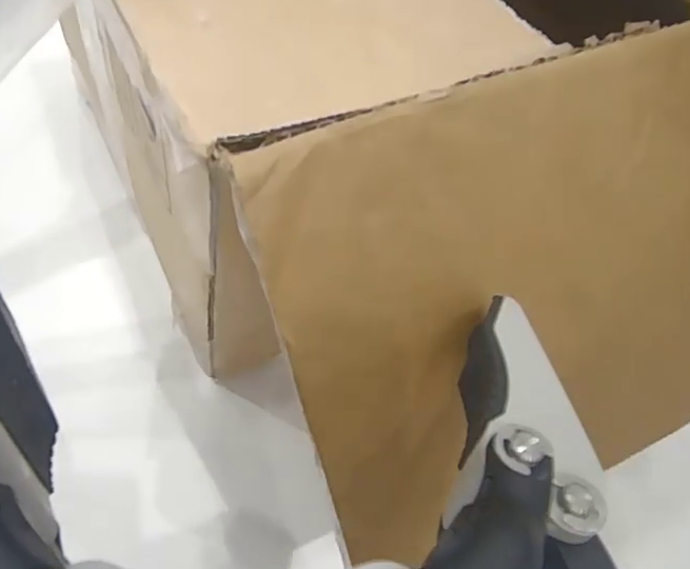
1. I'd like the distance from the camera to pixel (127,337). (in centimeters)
~23.9cm
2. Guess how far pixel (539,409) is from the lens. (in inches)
~4.0in
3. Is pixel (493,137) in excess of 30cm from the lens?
no
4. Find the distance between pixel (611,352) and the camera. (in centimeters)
~15.8cm
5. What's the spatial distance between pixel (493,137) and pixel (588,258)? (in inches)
~1.8in
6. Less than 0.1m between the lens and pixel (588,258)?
no
